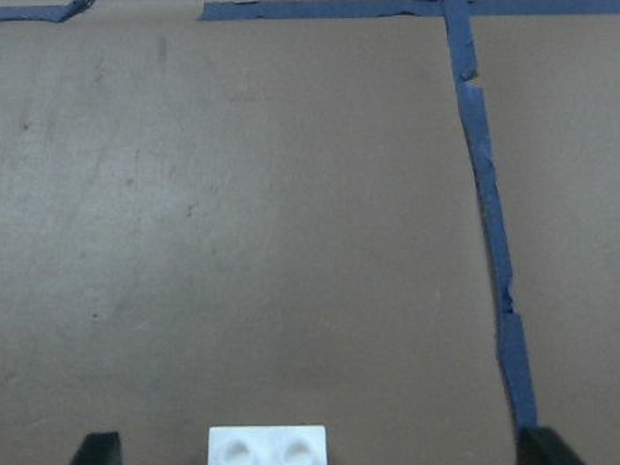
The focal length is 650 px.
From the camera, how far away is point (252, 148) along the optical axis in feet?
0.78

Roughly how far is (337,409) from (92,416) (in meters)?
0.07

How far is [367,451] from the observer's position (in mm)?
194

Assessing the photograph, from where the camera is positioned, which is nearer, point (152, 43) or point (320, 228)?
point (320, 228)

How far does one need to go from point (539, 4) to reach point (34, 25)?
209mm

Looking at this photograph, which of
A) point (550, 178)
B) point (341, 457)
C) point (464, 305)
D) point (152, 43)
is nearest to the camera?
point (341, 457)

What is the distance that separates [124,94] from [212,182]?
5.4 cm

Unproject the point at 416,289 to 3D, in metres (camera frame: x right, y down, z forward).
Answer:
(0.035, 0.019, 0.216)

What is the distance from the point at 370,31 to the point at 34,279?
0.16 m

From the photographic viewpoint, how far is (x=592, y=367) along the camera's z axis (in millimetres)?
206

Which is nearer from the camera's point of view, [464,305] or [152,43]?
[464,305]

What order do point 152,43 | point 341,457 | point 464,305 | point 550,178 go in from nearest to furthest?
point 341,457
point 464,305
point 550,178
point 152,43

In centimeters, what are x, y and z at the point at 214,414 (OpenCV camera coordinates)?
(-2.9, 5.5, 19.7)

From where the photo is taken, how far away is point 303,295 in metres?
0.21

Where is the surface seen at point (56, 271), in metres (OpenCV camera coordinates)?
(-0.086, 0.013, 0.216)

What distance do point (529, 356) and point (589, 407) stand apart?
0.071 ft

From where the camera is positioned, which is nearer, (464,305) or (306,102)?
(464,305)

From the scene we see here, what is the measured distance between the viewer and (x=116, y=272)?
0.708 feet

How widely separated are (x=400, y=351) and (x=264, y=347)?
4.2 centimetres

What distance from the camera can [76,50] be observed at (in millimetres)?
256

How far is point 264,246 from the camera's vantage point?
8.70 inches

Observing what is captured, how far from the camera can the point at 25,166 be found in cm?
23.3

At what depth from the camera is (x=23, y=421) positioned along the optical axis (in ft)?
0.64
